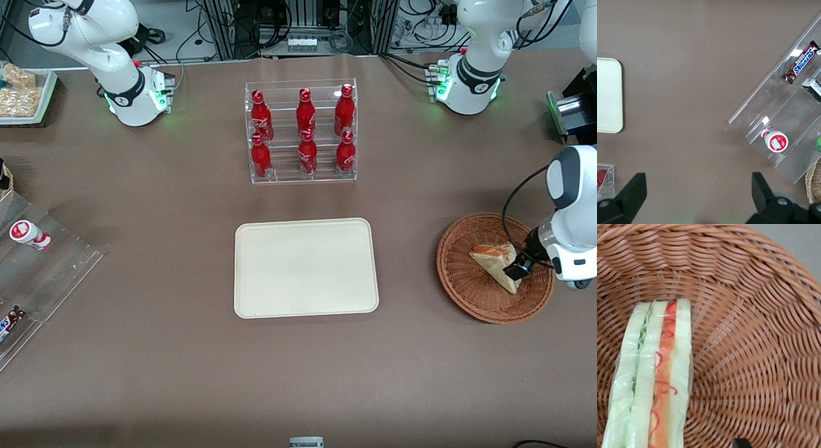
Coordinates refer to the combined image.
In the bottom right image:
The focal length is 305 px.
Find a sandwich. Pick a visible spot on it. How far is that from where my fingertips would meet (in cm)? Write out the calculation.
Where the fingertips would meet: at (645, 442), depth ~ 16.3 cm
Sandwich: at (649, 406), depth ~ 18.8 cm
Forward = object depth - fingertip depth = 18.8 - 16.3 = 2.5 cm
Right of the fingertips ~ 0.0 cm
Down from the fingertips ~ -1.5 cm
Distance = sqrt(forward**2 + right**2 + down**2) = sqrt(2.5**2 + 0.0**2 + (-1.5)**2) = 2.9 cm
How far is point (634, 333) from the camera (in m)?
0.23
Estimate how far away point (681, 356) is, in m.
0.21
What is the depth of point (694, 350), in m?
0.27
